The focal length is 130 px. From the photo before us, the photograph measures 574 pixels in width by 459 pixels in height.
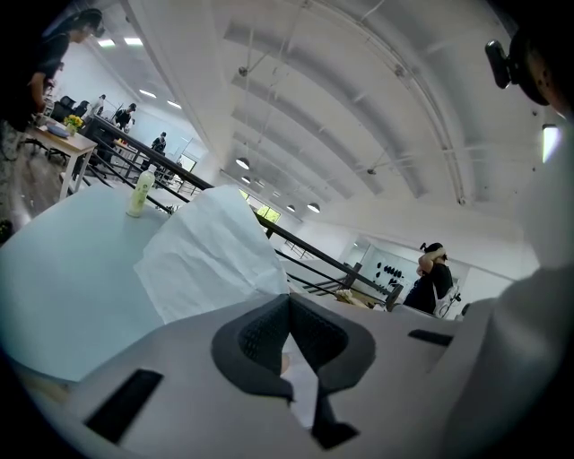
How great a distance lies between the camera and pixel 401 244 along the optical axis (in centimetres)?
285.0

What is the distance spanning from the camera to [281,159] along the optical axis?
5438mm

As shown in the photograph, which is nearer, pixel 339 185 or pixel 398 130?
pixel 398 130

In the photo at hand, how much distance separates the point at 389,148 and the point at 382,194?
6.857 feet

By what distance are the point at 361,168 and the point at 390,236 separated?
2227mm

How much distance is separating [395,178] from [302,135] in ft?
9.830

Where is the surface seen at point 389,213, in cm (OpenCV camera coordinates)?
(310.8, -47.3, 355.4)

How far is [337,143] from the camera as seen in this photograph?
3.353 metres

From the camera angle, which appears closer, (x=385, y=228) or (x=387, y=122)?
(x=387, y=122)

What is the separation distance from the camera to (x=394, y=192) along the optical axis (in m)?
3.553

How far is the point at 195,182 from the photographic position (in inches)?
42.85

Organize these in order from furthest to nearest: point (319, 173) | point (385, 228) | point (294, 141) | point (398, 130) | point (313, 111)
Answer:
point (319, 173) → point (294, 141) → point (385, 228) → point (313, 111) → point (398, 130)

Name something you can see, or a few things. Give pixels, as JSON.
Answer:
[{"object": "paper", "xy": [211, 255]}]

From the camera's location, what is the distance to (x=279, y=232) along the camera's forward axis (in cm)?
135.1

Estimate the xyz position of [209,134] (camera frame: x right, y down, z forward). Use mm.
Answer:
(-2712, -3297, 3790)

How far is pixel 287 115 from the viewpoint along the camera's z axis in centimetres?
296.2

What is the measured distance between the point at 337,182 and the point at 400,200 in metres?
2.459

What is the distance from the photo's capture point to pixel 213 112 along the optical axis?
3.081 m
